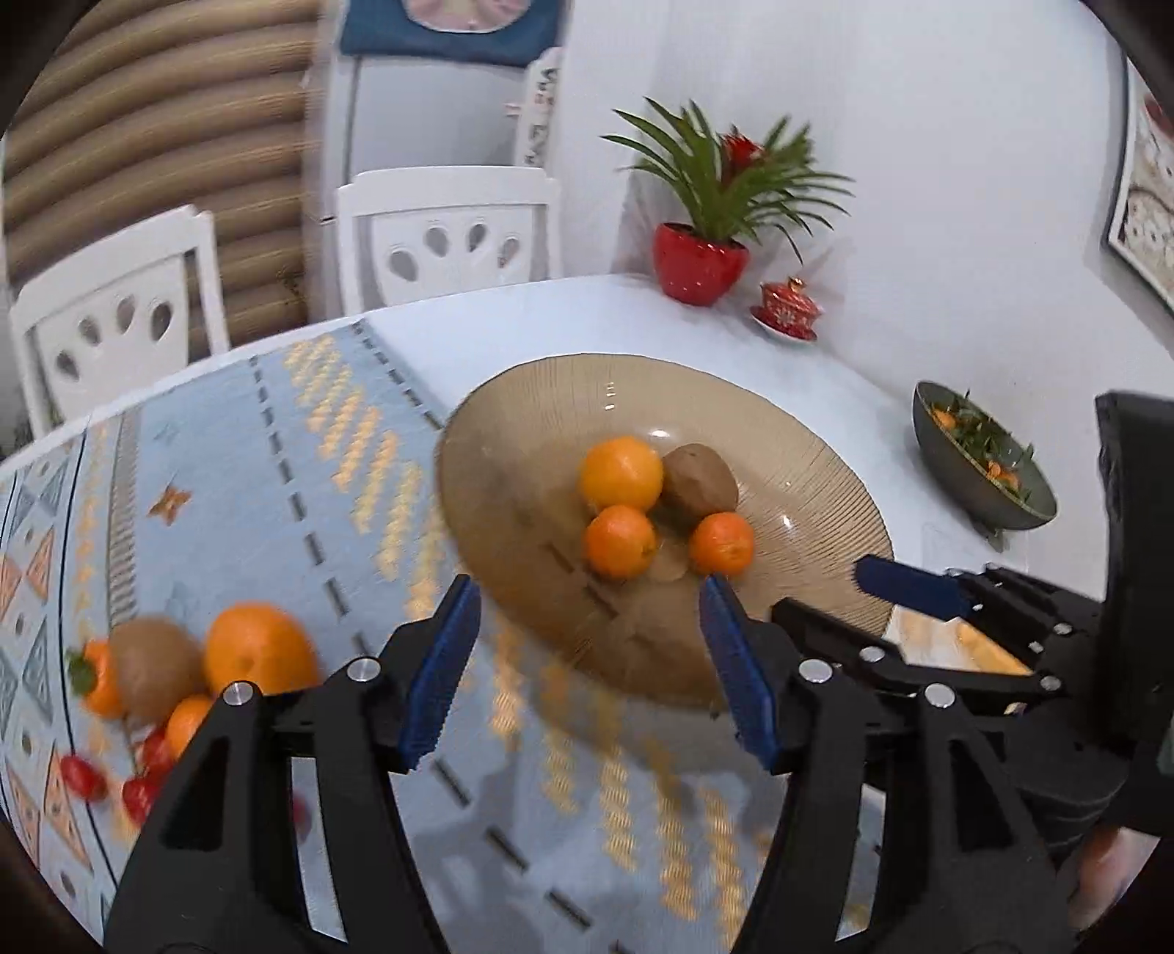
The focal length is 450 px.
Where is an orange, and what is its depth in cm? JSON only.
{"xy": [621, 538], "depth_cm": 24.5}
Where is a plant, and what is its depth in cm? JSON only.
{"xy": [735, 187], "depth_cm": 52.6}
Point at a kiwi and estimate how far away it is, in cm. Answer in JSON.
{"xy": [698, 481], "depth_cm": 28.7}
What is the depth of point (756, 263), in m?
0.714
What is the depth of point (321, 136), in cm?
68.5
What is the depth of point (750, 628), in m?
0.087
